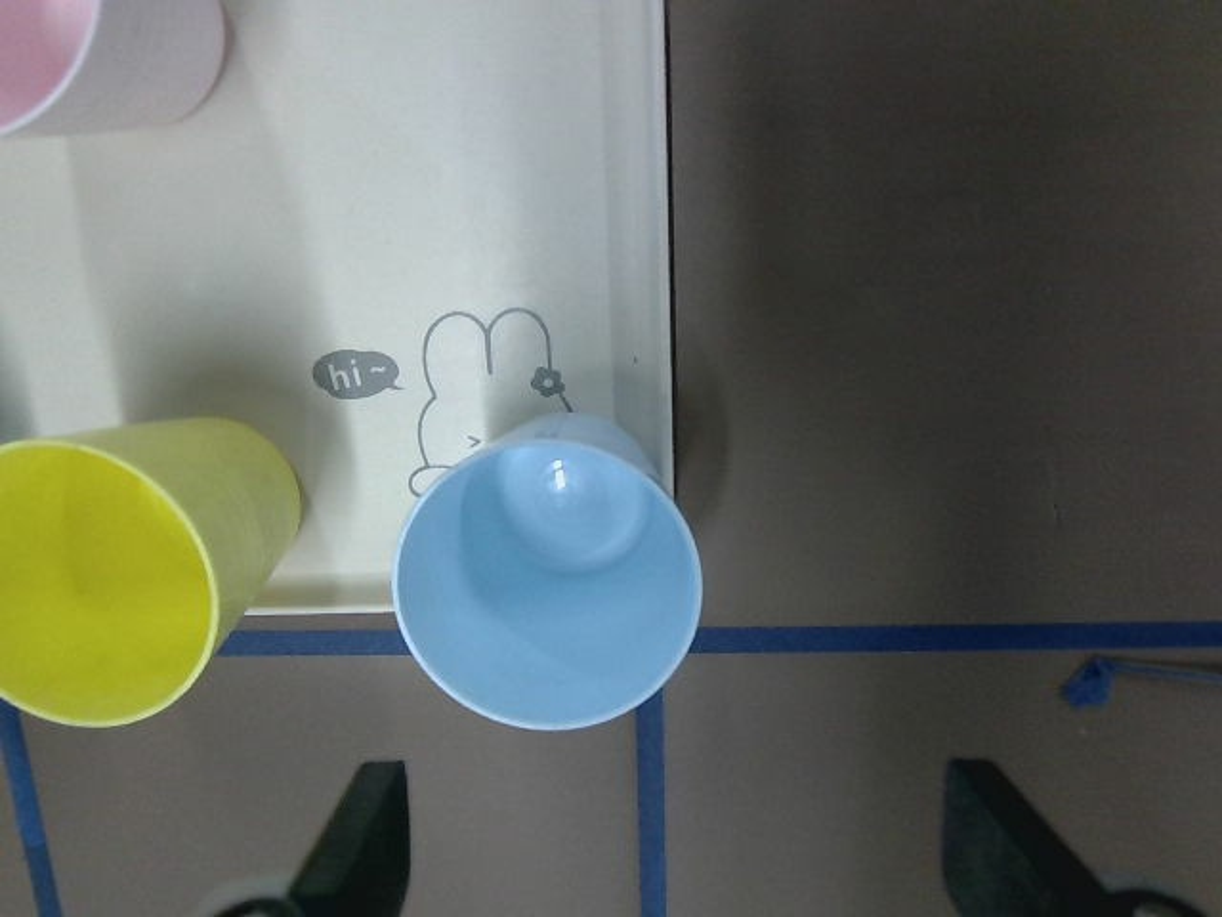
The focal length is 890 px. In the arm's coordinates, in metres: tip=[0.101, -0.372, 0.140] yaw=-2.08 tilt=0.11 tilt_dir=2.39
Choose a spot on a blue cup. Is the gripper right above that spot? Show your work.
Blue cup: at (548, 575)
Going straight down, the gripper lands at: (673, 632)
Error right in the image ≈ -0.039 m
Error up in the image ≈ -0.009 m, after correcting for the viewing angle (in raw pixels, the point is above the landing spot)
Image right, in the arm's axes = (cos(yaw), sin(yaw)) = (cos(-2.08), sin(-2.08)) = (-0.487, -0.873)
Image up, in the arm's axes = (-sin(yaw), cos(yaw)) = (0.873, -0.487)
Move = error right * image right + error up * image up = -0.039 * (-0.487, -0.873) + (-0.009) * (0.873, -0.487) = (0.011, 0.038) m
Target = tip + move = (0.101, -0.372) + (0.011, 0.038) = (0.112, -0.334) m
Distance to move = sqrt(0.011^2 + 0.038^2) = 0.040 m
Lined up (within 0.02 m)? 0.040 >= 0.02, so no
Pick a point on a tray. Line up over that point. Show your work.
Tray: at (478, 191)
Going straight down, the gripper lands at: (673, 632)
Error right in the image ≈ -0.057 m
Error up in the image ≈ 0.114 m
Image right, in the arm's axes = (cos(yaw), sin(yaw)) = (cos(-2.08), sin(-2.08)) = (-0.487, -0.873)
Image up, in the arm's axes = (-sin(yaw), cos(yaw)) = (0.873, -0.487)
Move = error right * image right + error up * image up = -0.057 * (-0.487, -0.873) + 0.114 * (0.873, -0.487) = (0.127, -0.006) m
Target = tip + move = (0.101, -0.372) + (0.127, -0.006) = (0.228, -0.378) m
Distance to move = sqrt(0.127^2 + (-0.006)^2) = 0.127 m
Lined up before moving (within 0.02 m)? 0.127 >= 0.02, so no
